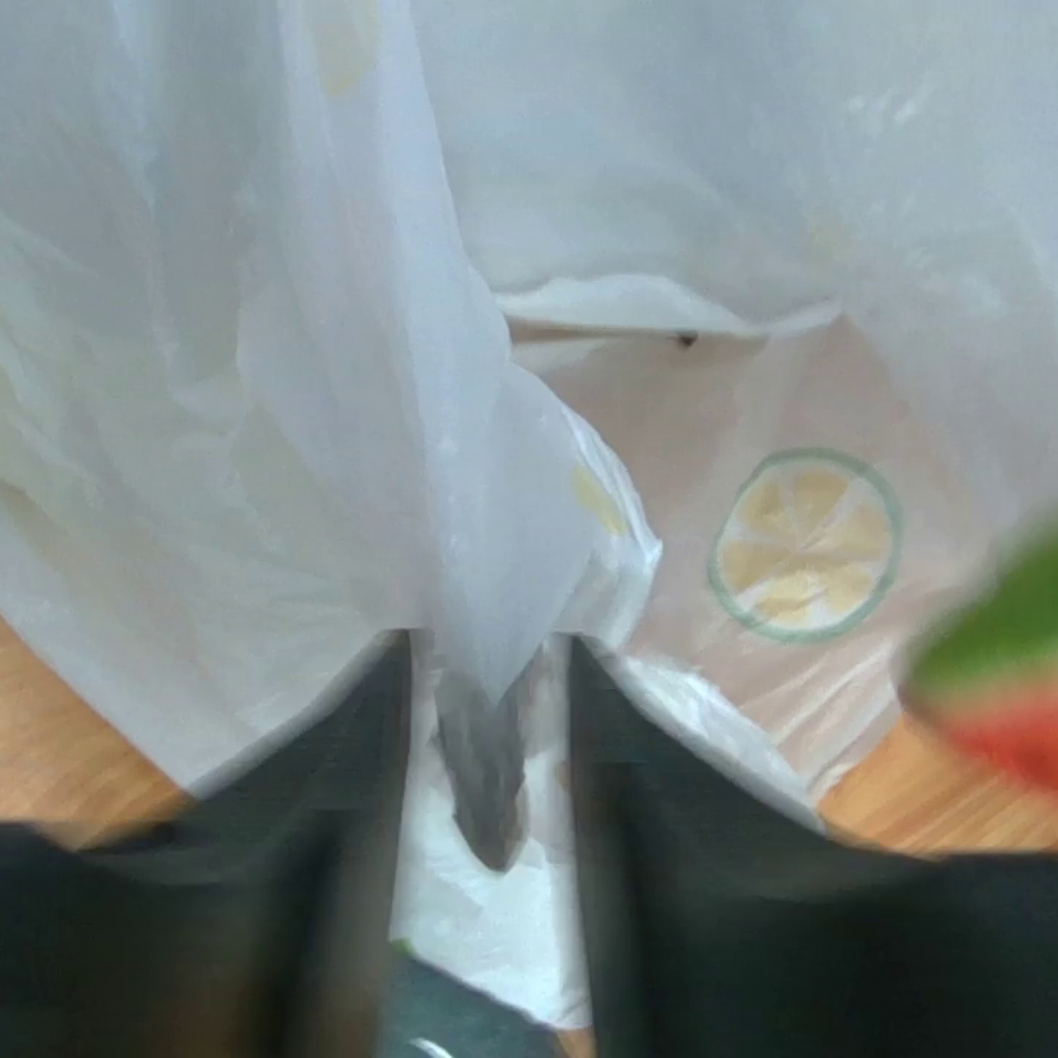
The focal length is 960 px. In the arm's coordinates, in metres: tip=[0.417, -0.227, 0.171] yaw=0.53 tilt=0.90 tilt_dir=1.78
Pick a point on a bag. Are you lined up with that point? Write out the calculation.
Bag: pixel (157, 232)
Going straight down, the gripper lands at: (340, 595)
Error right in the image ≈ -0.045 m
Error up in the image ≈ 0.090 m
Image right, in the arm's axes = (cos(yaw), sin(yaw)) = (cos(0.53), sin(0.53)) = (0.863, 0.506)
Image up, in the arm's axes = (-sin(yaw), cos(yaw)) = (-0.506, 0.863)
Move = error right × image right + error up × image up = -0.045 × (0.863, 0.506) + 0.090 × (-0.506, 0.863) = (-0.084, 0.055) m
New position = tip + move = (0.417, -0.227) + (-0.084, 0.055) = (0.333, -0.172) m
Distance to move = √((-0.084)² + 0.055²) = 0.100 m
Lined up (within 0.02 m)? 0.100 ≥ 0.02, so no
